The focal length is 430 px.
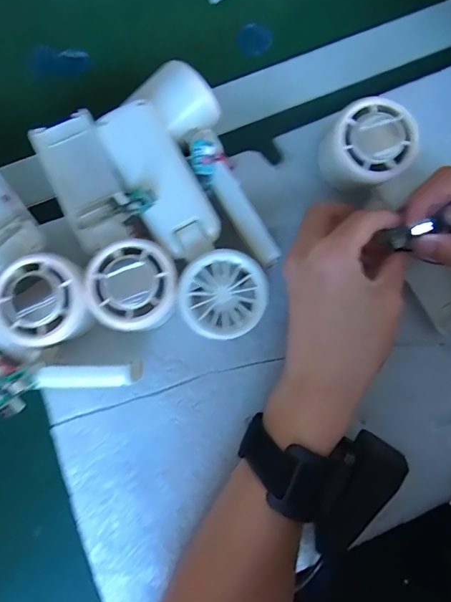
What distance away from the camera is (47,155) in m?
0.301

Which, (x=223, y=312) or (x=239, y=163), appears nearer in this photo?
(x=223, y=312)

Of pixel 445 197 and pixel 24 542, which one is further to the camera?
pixel 24 542

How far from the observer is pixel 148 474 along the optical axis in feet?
1.011

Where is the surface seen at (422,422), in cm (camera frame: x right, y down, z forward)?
(13.3, 7.9, 31.1)

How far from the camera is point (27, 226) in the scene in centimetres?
29.4

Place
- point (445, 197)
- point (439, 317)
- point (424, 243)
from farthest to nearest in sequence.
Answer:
point (439, 317)
point (424, 243)
point (445, 197)

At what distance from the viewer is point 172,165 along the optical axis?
278 millimetres

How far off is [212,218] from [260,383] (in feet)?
0.399

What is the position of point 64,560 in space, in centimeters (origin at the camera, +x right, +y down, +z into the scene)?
(-11.2, 17.5, 32.6)

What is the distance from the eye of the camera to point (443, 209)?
27.0cm

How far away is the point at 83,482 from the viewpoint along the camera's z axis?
1.017ft

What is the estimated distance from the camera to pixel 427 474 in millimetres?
309

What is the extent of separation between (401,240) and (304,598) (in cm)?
23.6

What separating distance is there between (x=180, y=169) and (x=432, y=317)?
20.1 centimetres

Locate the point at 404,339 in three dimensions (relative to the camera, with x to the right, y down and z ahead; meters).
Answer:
(0.127, 0.024, 0.316)

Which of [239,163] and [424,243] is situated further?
[239,163]

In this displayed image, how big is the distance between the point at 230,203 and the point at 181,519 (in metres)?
0.213

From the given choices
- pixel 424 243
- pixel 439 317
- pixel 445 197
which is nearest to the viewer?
pixel 445 197

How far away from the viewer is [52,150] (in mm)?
301

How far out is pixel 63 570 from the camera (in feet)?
1.065

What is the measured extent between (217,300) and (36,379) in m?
0.119

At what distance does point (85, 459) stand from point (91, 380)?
0.069 m
